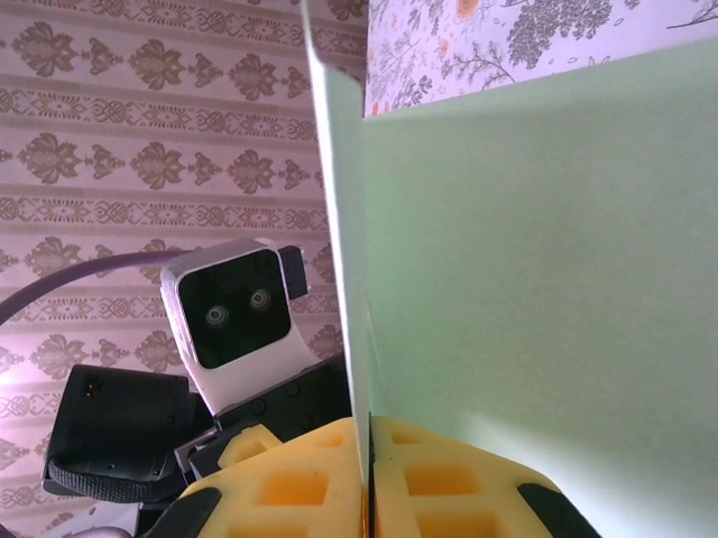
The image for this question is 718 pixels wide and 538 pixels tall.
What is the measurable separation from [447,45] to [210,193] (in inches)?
16.07

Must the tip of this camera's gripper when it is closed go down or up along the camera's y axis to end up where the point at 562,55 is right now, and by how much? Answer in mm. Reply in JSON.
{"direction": "up", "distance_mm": 171}

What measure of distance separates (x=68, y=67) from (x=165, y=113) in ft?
0.418

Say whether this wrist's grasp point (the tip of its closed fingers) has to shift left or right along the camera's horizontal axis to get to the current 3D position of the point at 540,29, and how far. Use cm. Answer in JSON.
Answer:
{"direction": "right", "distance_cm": 11.9}

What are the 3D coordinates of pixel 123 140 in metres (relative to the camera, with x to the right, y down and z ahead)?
(-0.336, -0.180, 0.612)

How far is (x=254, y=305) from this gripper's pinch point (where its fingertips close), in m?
0.100

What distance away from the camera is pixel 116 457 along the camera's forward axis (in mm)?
209

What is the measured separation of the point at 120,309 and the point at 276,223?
0.261 meters

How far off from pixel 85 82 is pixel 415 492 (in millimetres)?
706

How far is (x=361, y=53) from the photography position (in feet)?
2.294

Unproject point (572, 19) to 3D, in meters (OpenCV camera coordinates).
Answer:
(0.129, -0.153, 0.266)

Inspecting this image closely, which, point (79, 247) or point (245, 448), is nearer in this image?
point (245, 448)

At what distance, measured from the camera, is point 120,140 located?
610mm

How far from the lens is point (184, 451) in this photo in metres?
0.172

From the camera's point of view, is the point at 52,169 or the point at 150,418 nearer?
the point at 150,418

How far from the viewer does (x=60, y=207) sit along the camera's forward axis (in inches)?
23.52

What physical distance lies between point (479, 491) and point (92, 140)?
0.695 m

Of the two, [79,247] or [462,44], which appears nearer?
[462,44]

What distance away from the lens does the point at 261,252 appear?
0.175 meters

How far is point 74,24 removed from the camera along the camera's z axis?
1.884 feet

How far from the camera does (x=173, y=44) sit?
61.4cm

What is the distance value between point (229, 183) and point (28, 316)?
332mm

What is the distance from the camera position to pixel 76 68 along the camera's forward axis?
1.909ft

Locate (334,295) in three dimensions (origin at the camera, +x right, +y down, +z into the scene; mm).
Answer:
(-46, 45, 744)

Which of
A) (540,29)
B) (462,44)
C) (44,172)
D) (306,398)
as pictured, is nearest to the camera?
(306,398)

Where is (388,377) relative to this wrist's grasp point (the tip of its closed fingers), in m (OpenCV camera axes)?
(0.011, 0.013, 0.103)

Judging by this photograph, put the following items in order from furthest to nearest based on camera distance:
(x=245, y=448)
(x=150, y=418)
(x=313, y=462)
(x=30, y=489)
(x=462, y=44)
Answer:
(x=30, y=489) → (x=462, y=44) → (x=150, y=418) → (x=245, y=448) → (x=313, y=462)
